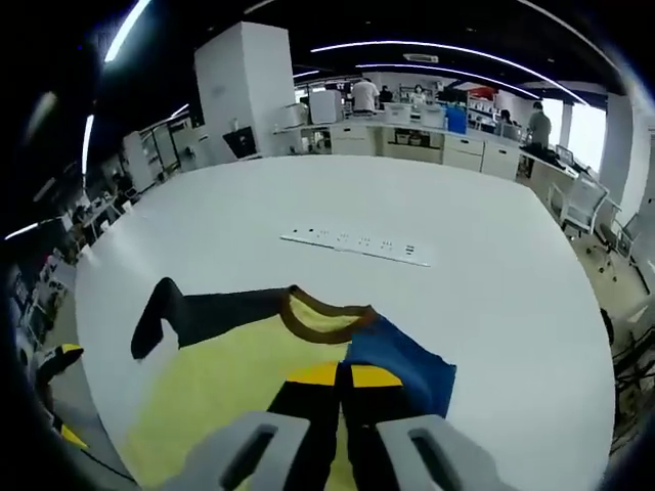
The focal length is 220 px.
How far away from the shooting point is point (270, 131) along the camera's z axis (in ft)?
7.735

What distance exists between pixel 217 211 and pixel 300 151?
2569 mm

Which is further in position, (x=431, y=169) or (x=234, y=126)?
(x=234, y=126)

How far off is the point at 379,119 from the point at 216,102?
7.185ft

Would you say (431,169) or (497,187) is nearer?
(497,187)

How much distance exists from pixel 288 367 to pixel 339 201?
1.396 feet

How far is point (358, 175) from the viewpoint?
2.221 feet

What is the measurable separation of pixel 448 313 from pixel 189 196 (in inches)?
41.04

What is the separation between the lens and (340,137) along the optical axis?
199.1 cm

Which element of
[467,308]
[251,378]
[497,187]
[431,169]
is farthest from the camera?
[431,169]

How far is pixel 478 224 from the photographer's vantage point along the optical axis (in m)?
0.425

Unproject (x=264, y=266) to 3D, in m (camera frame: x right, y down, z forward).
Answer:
(-0.137, 0.008, 0.379)

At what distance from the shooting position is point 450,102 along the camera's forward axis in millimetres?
3833

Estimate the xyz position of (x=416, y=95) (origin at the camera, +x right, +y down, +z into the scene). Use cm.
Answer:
(196.3, -429.1, 407.4)

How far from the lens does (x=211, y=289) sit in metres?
0.344

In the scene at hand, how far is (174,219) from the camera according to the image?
2.043ft

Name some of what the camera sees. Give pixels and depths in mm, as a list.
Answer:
- white table [307, 199]: 567 mm
- brown collar [325, 316]: 284 mm
- pale strip [355, 246]: 398 mm
- garment [230, 378]: 221 mm
- dark sleeve [189, 312]: 298 mm

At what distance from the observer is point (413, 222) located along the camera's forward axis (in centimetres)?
44.3
